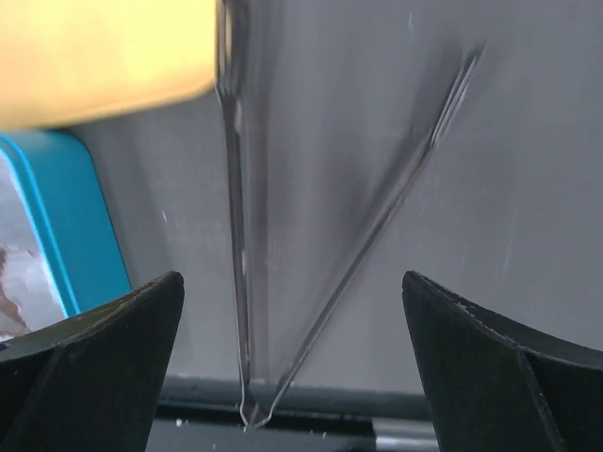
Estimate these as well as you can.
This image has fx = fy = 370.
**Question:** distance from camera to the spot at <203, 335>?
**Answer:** about 10.5 inches

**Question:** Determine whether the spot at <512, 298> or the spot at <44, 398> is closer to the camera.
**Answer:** the spot at <44, 398>

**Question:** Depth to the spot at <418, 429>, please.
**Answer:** about 10.6 inches

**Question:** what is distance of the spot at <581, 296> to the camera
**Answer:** about 9.2 inches

